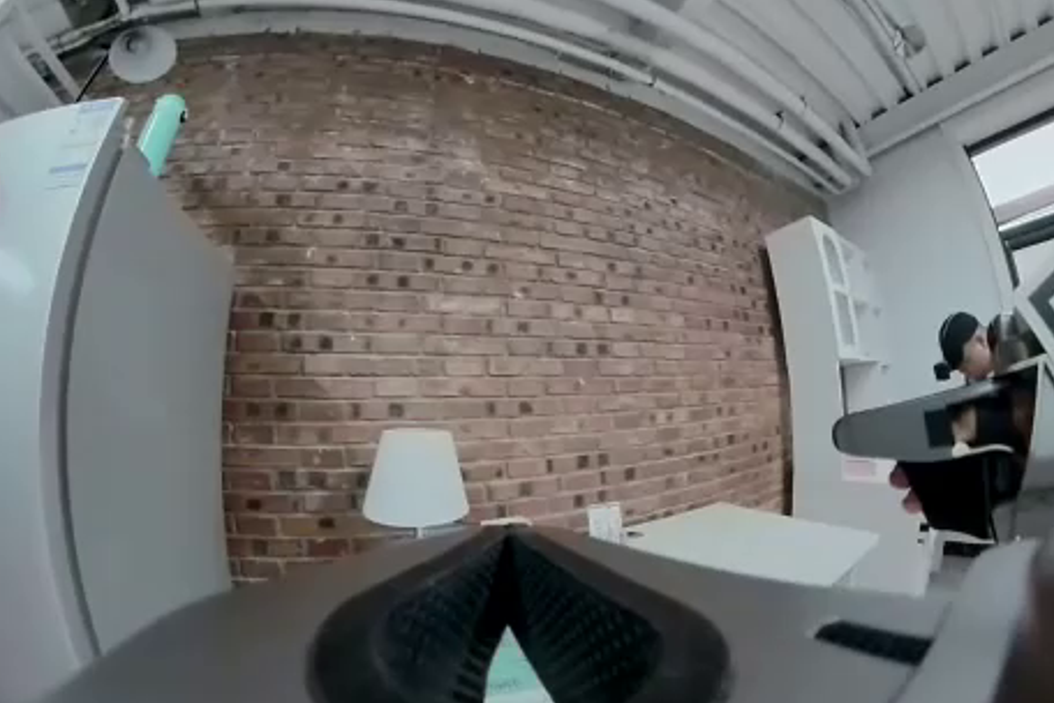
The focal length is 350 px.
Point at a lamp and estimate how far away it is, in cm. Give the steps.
Pixel: (414, 491)
Opposite edges: (410, 525), (435, 431)
Size in the image = √((435 − 410)² + (525 − 431)²) = 97 px
Actual size ≈ 17.3 cm
Distance = focal length × actual size / size in the image = 350 × 17.3 / 97 = 62.4 cm
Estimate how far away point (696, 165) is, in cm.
133.8
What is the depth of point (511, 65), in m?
1.100
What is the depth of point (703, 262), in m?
1.245
